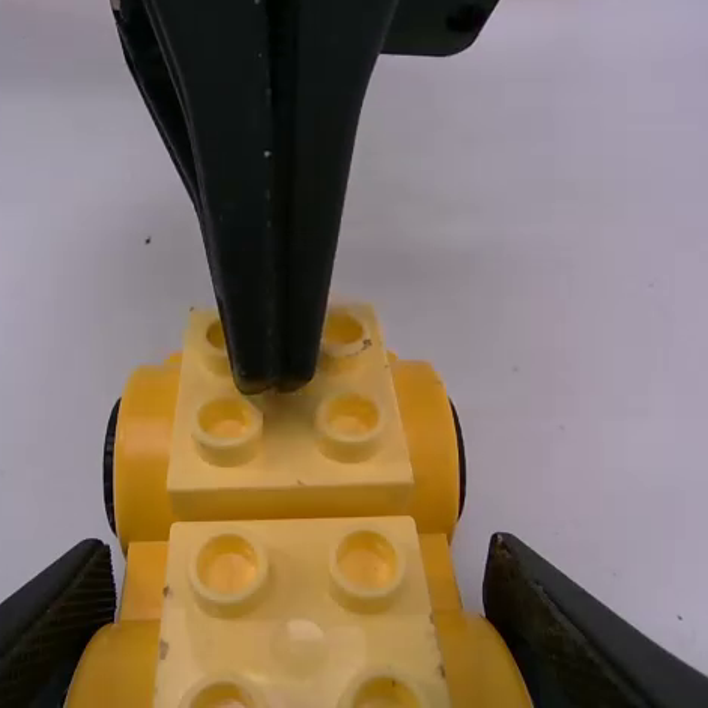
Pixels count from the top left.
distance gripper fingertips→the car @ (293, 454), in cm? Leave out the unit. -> 2.6
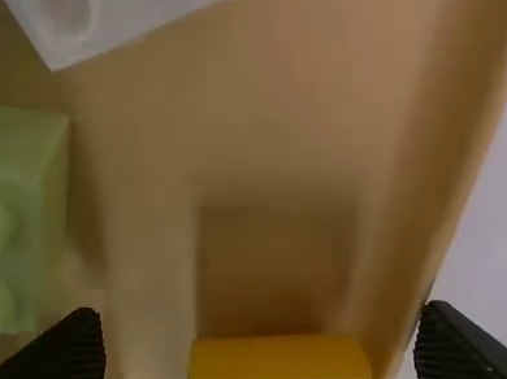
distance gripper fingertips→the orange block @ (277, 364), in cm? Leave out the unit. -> 0.8
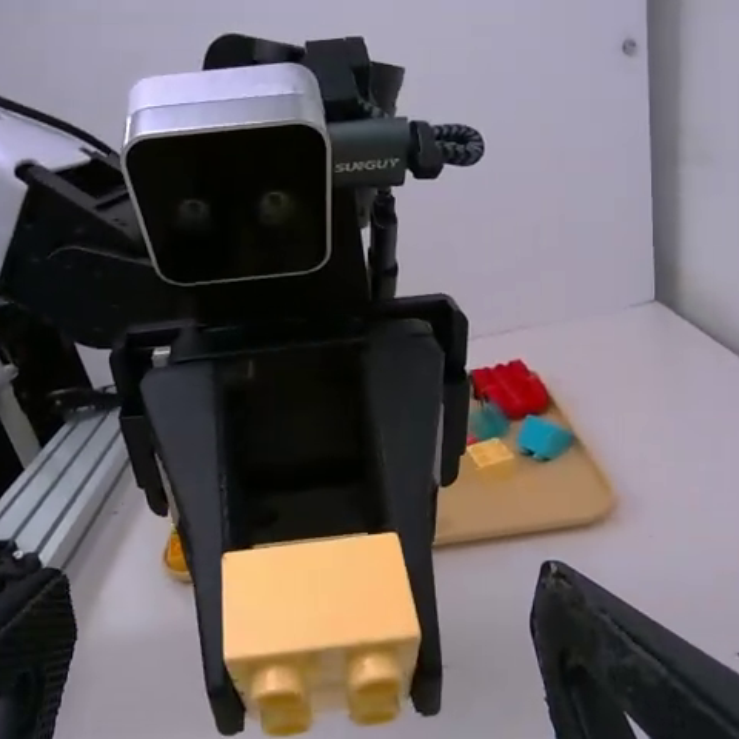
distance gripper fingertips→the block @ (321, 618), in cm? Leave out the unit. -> 0.6
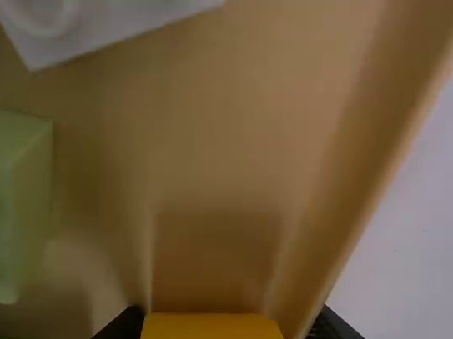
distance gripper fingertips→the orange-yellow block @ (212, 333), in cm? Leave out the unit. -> 2.4
